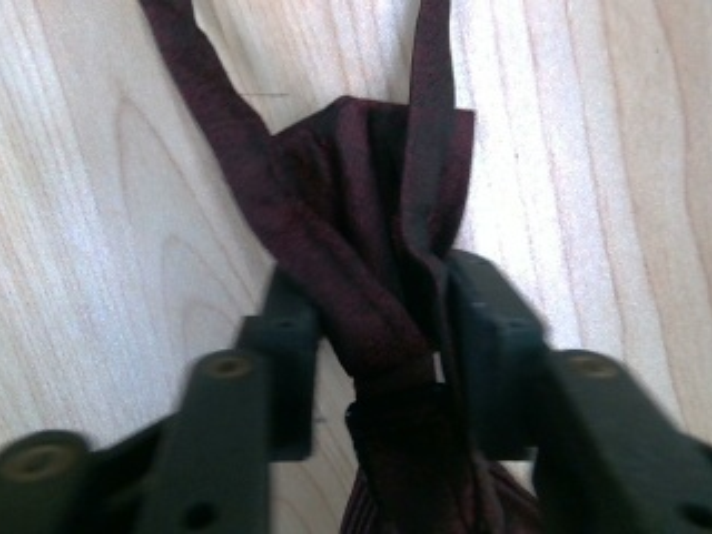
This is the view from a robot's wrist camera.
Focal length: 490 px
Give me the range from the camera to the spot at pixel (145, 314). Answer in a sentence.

The spot at pixel (145, 314) sits about 11.8 centimetres away.

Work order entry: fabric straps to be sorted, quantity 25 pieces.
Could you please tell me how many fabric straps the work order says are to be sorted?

The work order says 25 pieces are to be sorted.

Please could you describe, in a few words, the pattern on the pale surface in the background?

Wavy wood grain lines

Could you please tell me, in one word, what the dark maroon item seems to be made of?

Fabric

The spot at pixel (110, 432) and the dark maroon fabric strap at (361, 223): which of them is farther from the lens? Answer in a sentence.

The farther one is the spot at pixel (110, 432).

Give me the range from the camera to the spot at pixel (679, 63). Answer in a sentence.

The spot at pixel (679, 63) sits about 10.9 centimetres away.

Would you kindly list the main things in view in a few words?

Maroon cloth item, black gripper fingers, light wooden surface

